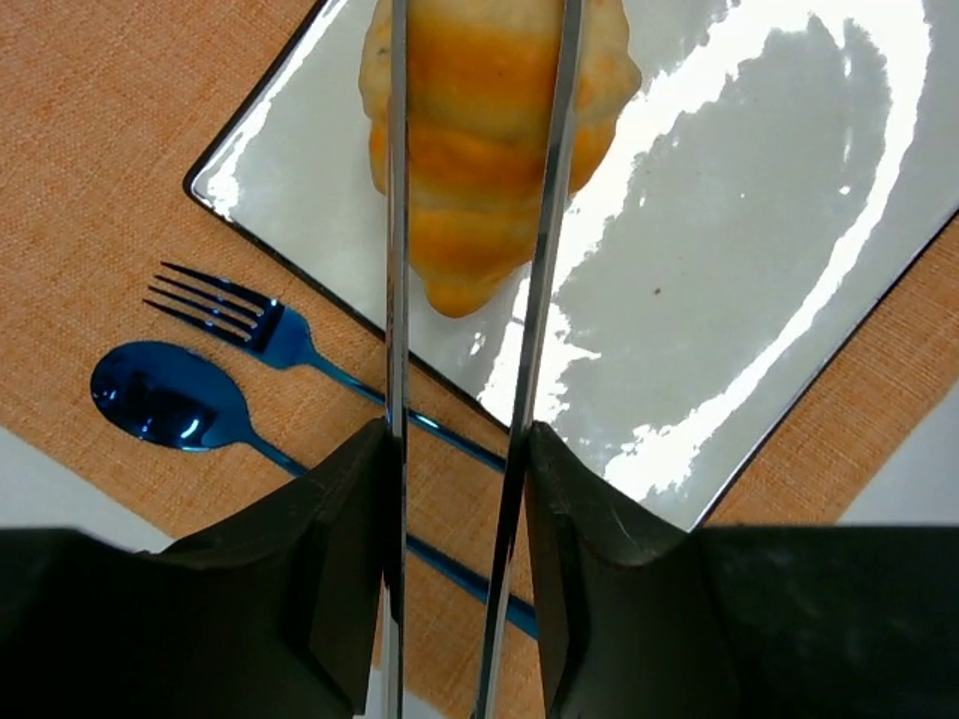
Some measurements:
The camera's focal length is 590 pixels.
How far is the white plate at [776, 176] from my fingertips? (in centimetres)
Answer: ~14.6 cm
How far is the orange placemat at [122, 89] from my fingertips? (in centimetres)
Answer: ~18.3 cm
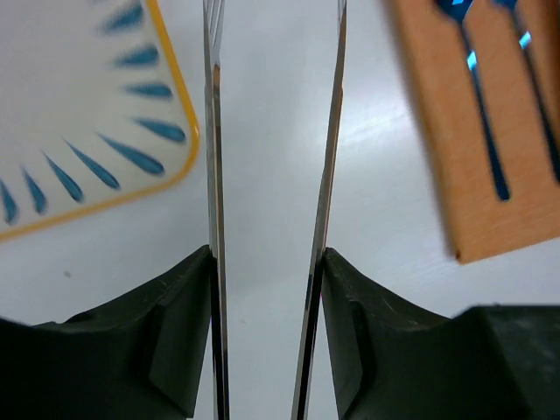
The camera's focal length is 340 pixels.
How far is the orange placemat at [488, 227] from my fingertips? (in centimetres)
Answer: ~23.6 cm
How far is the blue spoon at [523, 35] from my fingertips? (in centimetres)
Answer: ~28.0 cm
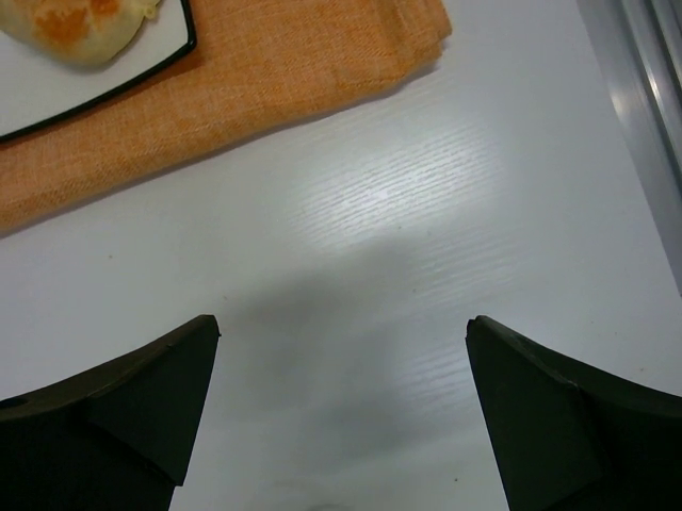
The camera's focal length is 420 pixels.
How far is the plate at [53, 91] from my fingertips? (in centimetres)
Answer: ~22.0 cm
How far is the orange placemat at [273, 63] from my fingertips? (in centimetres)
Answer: ~15.7 cm
